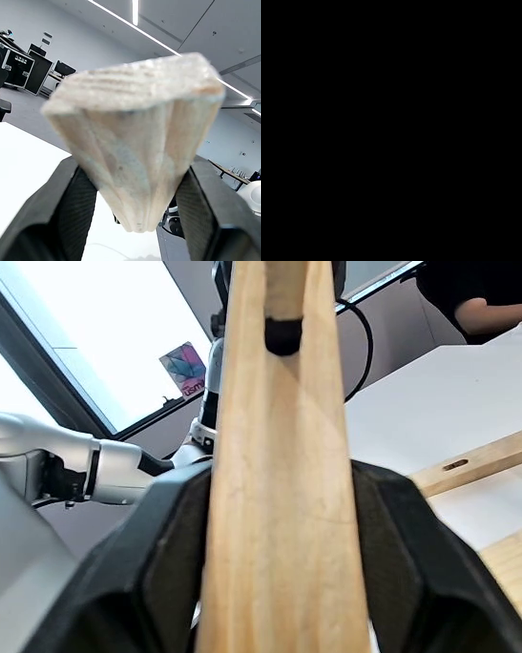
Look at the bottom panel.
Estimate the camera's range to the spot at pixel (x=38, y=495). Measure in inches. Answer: 13.1 in.
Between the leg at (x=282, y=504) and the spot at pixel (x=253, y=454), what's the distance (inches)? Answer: 0.6 in.
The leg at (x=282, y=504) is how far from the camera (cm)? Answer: 7.5 cm.
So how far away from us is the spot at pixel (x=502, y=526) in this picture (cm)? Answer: 26.8 cm.
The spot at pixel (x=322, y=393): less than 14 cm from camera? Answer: Yes.
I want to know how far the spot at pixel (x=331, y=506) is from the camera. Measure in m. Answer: 0.074 m.
